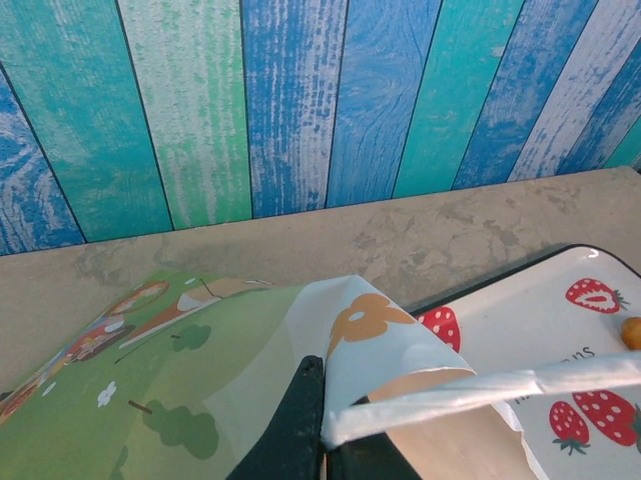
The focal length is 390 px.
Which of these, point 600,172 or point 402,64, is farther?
point 600,172

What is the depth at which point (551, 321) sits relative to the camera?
39.7 cm

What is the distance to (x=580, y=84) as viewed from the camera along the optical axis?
0.49 metres

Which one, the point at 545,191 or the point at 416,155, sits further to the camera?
the point at 545,191

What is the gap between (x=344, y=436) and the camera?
59 mm

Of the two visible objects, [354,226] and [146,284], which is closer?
[146,284]

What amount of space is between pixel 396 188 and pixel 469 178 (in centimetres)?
11.5

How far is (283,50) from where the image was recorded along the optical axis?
359mm

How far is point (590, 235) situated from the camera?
0.50 m

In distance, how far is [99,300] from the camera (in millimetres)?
373

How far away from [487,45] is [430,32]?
0.246 feet

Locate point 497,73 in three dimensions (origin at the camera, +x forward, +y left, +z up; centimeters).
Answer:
(44.5, -20.1, 19.2)

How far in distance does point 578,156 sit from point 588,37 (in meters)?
0.20

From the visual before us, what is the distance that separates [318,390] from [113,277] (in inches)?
15.01

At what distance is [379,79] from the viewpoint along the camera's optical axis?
1.340 feet

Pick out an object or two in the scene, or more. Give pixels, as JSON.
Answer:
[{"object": "paper bag", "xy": [200, 400]}, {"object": "loop handle", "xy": [500, 385]}]

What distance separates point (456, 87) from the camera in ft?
1.45

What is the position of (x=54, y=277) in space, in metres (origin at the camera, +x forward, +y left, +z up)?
(0.386, 0.267, -0.037)
